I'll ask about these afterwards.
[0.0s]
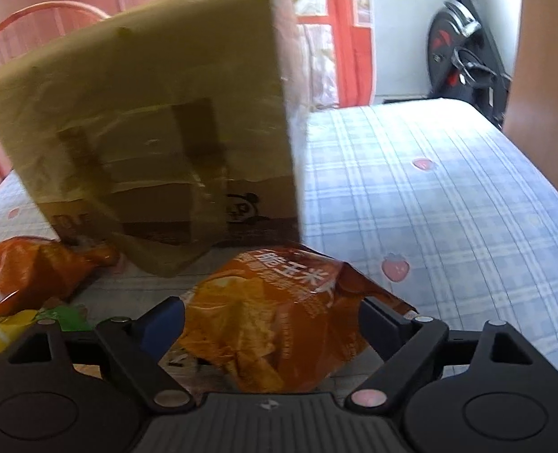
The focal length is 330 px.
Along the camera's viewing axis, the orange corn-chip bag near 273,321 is 16.6 centimeters out.
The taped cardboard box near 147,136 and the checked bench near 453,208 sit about 28.6 centimeters from each other.
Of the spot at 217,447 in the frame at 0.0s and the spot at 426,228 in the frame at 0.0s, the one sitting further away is the spot at 426,228 in the frame at 0.0s.
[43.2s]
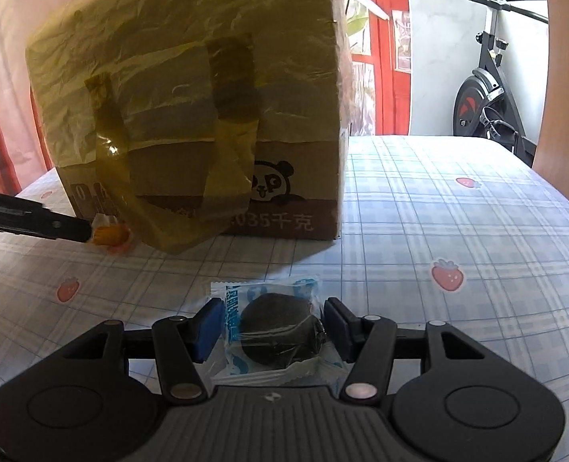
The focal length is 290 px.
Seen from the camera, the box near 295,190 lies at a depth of 19.9 centimeters.
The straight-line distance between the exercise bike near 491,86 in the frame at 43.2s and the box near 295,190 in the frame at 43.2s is 117.3 centimeters.
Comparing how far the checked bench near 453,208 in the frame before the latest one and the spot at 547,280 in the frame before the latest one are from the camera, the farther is the checked bench near 453,208 in the frame before the latest one.
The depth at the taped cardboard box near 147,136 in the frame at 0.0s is 22.4 centimeters.
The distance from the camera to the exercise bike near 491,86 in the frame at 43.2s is 85.6 centimeters.
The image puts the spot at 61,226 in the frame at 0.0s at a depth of 31.8 centimeters.
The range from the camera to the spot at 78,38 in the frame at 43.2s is 15.0 centimeters.
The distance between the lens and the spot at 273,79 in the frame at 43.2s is 15.7 centimeters.
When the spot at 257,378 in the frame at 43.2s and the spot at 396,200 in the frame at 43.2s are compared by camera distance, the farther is the spot at 396,200 in the frame at 43.2s.
